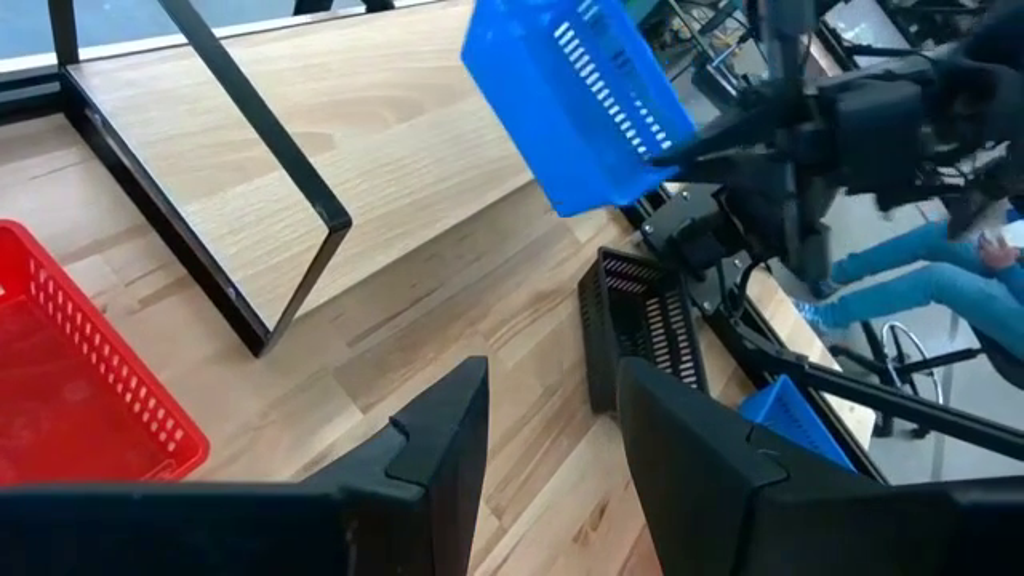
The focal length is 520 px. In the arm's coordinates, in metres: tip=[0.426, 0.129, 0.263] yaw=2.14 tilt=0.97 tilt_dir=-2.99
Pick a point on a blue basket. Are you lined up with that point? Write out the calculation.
Blue basket: pixel (584, 151)
Spot straight below the gripper: (302, 511)
Offset right in the picture: about 0.104 m
Offset up in the picture: about 0.208 m
Picture right, in the arm's axes = (cos(yaw), sin(yaw)) = (cos(2.14), sin(2.14)) = (-0.539, 0.842)
Picture up, in the arm's axes = (-sin(yaw), cos(yaw)) = (-0.842, -0.539)
Move = offset right * picture right + offset up * picture up = 0.104 * (-0.539, 0.842) + 0.208 * (-0.842, -0.539) = (-0.231, -0.025) m
New position = tip + move = (0.426, 0.129) + (-0.231, -0.025) = (0.195, 0.104) m
Distance to move = sqrt((-0.231)^2 + (-0.025)^2) = 0.232 m
Lined up (within 0.02 m)? 0.232 >= 0.02, so no
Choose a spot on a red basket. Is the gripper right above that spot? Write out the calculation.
Red basket: pixel (98, 426)
Spot straight below the gripper: (302, 511)
Offset right in the picture: about -0.116 m
Offset up in the picture: about 0.036 m
Picture right, in the arm's axes = (cos(yaw), sin(yaw)) = (cos(2.14), sin(2.14)) = (-0.539, 0.842)
Picture up, in the arm's axes = (-sin(yaw), cos(yaw)) = (-0.842, -0.539)
Move = offset right * picture right + offset up * picture up = -0.116 * (-0.539, 0.842) + 0.036 * (-0.842, -0.539) = (0.032, -0.117) m
New position = tip + move = (0.426, 0.129) + (0.032, -0.117) = (0.458, 0.012) m
Distance to move = sqrt(0.032^2 + (-0.117)^2) = 0.121 m
Lined up (within 0.02 m)? 0.121 >= 0.02, so no
